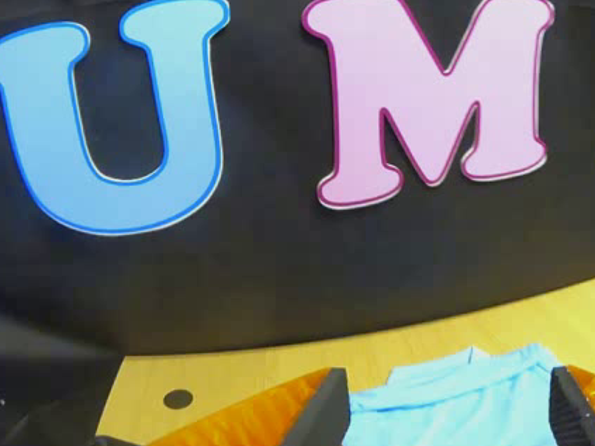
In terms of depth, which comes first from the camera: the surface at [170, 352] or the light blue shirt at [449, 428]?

The light blue shirt at [449, 428].

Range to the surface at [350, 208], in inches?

Around 24.3 inches.

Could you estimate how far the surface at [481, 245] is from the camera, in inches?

Around 26.6 inches.

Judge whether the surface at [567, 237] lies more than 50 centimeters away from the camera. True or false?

True.

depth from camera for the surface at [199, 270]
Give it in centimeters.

Around 65.5 centimeters.

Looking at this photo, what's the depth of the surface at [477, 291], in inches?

Around 28.9 inches.

